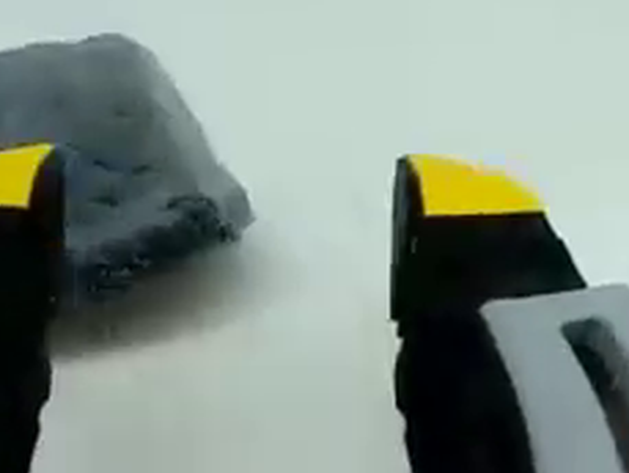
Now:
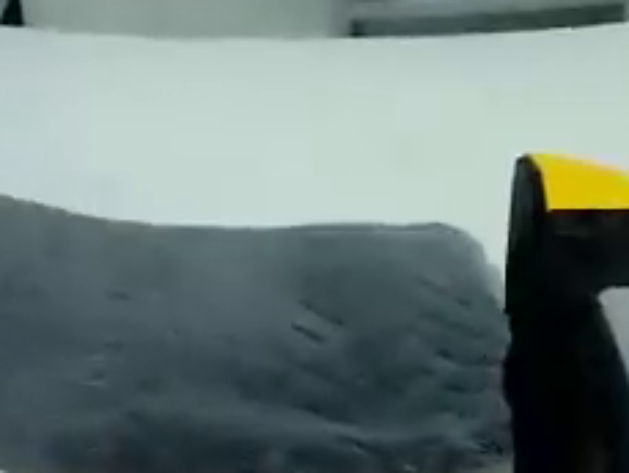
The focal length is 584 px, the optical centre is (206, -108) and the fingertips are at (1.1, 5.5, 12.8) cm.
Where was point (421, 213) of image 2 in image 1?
[103, 28]
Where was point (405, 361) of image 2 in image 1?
[65, 176]
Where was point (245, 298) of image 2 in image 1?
out of view
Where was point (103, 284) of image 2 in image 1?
out of view
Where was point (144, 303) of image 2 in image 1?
out of view
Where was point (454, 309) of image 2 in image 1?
[111, 119]
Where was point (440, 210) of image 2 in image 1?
[123, 23]
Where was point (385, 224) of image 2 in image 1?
[57, 43]
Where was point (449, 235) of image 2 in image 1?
[117, 44]
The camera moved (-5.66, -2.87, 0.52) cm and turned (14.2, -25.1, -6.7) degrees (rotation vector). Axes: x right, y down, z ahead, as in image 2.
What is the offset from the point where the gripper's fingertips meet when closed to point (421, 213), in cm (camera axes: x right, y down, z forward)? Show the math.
Match in image 1: (103, 28)
Lens distortion: too large to triangulate
Depth ≈ 27.9 cm
Right of the camera ≈ 12.2 cm
Down from the camera ≈ 18.2 cm
From the fingertips = (right, down, depth) − fingertips = (12.2, 18.2, 27.9) − (1.1, 5.5, 12.8) = (11.1, 12.7, 15.1) cm
Is that point where the fingertips would close? no
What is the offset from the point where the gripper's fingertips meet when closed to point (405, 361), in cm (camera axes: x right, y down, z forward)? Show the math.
Match in image 1: (65, 176)
Lens distortion: too large to triangulate
Depth ≈ 14.1 cm
Right of the camera ≈ 6.7 cm
Down from the camera ≈ 15.9 cm
From the fingertips = (right, down, depth) − fingertips = (6.7, 15.9, 14.1) − (1.1, 5.5, 12.8) = (5.6, 10.4, 1.3) cm
Is that point where the fingertips would close? no
